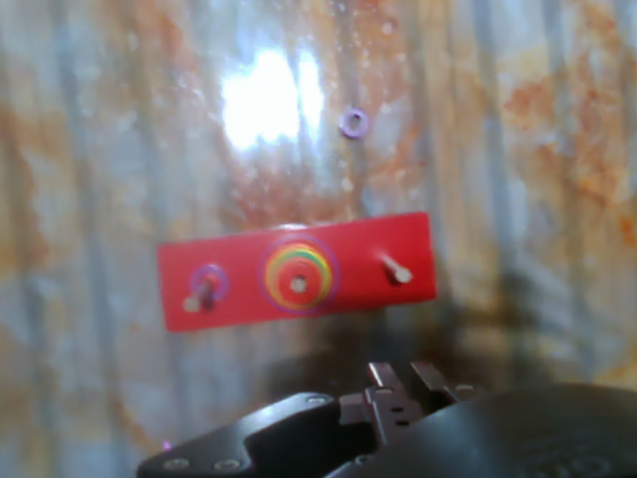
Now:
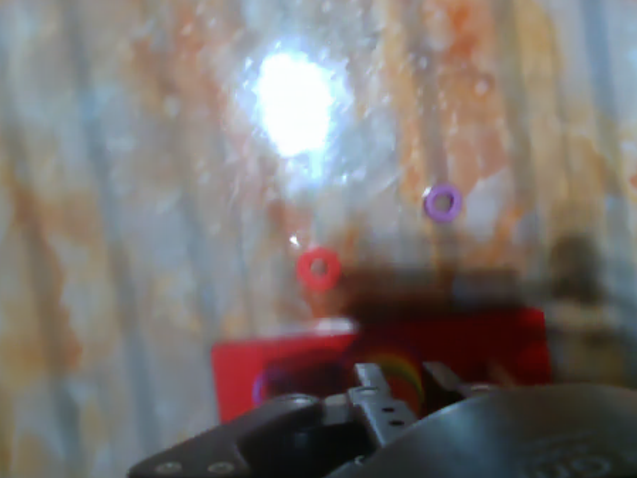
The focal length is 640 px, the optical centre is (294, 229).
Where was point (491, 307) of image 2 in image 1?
[396, 211]
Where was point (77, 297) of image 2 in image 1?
[46, 203]
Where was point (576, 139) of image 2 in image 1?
[462, 72]
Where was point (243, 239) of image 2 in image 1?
[189, 153]
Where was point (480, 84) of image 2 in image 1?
[386, 25]
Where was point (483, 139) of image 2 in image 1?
[387, 72]
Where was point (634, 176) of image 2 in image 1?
[508, 102]
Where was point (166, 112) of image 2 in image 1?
[129, 45]
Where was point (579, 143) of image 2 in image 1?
[464, 76]
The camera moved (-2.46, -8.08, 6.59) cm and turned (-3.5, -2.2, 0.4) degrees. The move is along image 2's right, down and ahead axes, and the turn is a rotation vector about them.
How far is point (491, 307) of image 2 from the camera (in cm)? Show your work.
Match in image 1: (396, 211)
Lens distortion: small
With the camera's turn undone = (396, 211) rotated by (3.5, 2.2, -0.4) degrees = (422, 171)
Parallax in y = 171 - 307 = -136 px
Pixels from centre = 171 - 229 = -58 px
Depth = (focal length · move down - pixels from centre · move ahead) / parallax = (640 · (-8.08) - (-58) · 6.59) / (-136) = (-5171.2 - (-382.22)) / (-136) = -4788.98 / (-136) = 35.2 cm
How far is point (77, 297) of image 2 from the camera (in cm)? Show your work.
Match in image 1: (46, 203)
Lens distortion: small
With the camera's turn undone = (46, 203) rotated by (3.5, 2.2, -0.4) degrees = (73, 166)
Parallax in y = 166 - 297 = -131 px
Pixels from centre = 166 - 229 = -63 px
Depth = (focal length · move down - pixels from centre · move ahead) / parallax = (640 · (-8.08) - (-63) · 6.59) / (-131) = (-5171.2 - (-415.17)) / (-131) = -4756.03 / (-131) = 36.3 cm
